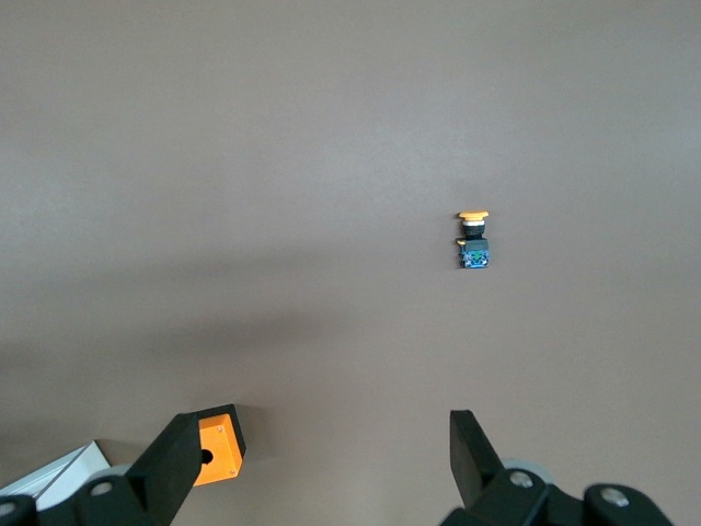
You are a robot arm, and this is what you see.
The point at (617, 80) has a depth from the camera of 22.7 inches.
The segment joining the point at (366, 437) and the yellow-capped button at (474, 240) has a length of 13.1 inches.
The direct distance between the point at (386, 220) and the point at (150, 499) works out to 19.8 inches.
